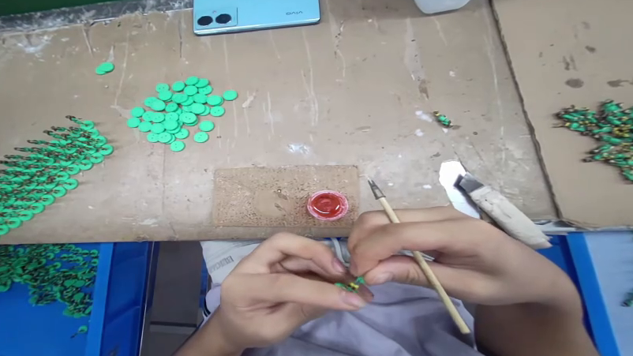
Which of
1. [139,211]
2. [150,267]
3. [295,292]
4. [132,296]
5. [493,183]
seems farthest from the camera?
[150,267]

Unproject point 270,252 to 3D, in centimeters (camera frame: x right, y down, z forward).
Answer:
(-3.3, 6.9, 17.5)

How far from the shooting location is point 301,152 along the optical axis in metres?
0.288

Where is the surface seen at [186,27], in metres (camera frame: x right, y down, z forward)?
(-0.171, -0.264, 0.298)

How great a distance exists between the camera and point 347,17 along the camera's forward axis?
313 millimetres

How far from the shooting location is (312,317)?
167mm

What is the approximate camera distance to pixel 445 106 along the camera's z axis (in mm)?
306

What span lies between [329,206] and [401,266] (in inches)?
4.95

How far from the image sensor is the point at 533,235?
0.281m

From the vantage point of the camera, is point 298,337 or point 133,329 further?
point 133,329

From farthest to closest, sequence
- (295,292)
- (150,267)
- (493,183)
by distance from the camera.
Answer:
1. (150,267)
2. (493,183)
3. (295,292)

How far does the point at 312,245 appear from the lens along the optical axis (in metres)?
0.169

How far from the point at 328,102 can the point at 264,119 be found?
0.079 m

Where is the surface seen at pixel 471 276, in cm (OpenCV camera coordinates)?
(8.5, 7.4, 16.3)

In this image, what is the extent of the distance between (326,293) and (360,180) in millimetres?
168

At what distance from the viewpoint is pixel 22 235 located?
9.96 inches

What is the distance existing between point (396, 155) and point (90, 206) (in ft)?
1.211

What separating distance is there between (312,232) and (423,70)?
0.273 metres

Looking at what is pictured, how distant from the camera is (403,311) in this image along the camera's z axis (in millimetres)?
340

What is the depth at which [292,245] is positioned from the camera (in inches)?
6.69

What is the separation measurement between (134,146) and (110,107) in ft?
0.263

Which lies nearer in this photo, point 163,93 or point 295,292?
point 295,292

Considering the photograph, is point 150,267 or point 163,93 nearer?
point 163,93
